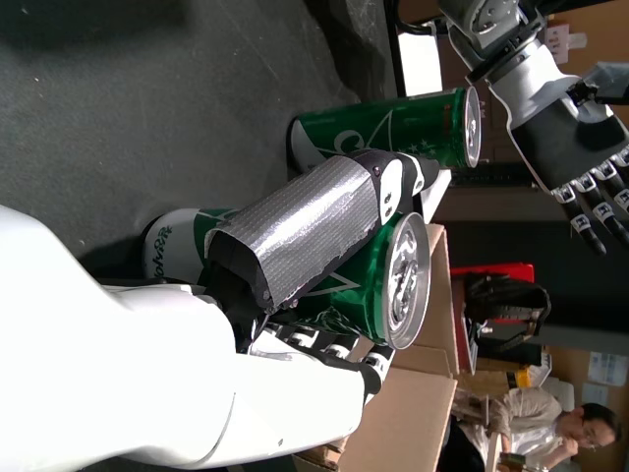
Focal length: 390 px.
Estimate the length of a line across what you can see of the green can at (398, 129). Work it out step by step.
True size ≈ 13.3 cm
Edges: (289, 132), (479, 127)
Size in the image = sqrt((479 - 289)^2 + (132 - 127)^2) = 190 px
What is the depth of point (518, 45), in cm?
34.4
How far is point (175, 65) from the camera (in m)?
0.205
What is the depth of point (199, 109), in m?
0.219
